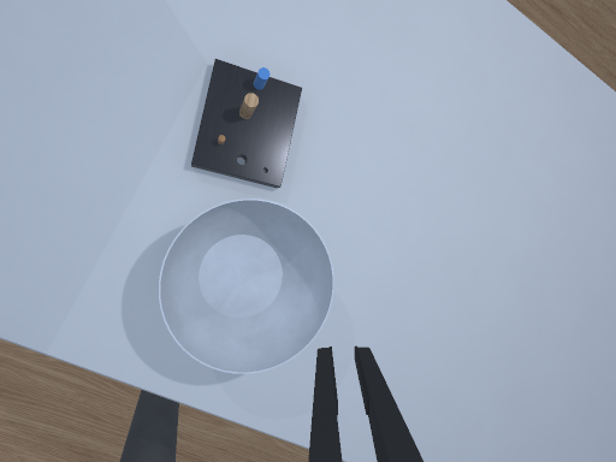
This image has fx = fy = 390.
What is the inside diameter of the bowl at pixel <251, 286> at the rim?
Approximately 14.3 centimeters
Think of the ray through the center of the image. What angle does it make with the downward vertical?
Approximately 17 deg
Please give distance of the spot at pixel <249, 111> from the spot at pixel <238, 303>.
Approximately 18.5 centimeters
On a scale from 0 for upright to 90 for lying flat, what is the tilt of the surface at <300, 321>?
Approximately 23 deg
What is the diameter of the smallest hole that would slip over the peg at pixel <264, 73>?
Approximately 1.1 centimeters
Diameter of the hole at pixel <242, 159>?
Approximately 1.0 centimeters
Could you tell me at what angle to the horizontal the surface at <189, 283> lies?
Approximately 55 deg
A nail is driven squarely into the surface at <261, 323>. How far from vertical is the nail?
Approximately 54 deg
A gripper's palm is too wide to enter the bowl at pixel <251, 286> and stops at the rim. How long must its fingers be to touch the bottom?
Approximately 6.7 centimeters
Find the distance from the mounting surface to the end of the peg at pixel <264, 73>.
Approximately 2.8 centimeters
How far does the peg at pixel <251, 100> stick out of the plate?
Approximately 4.0 centimeters
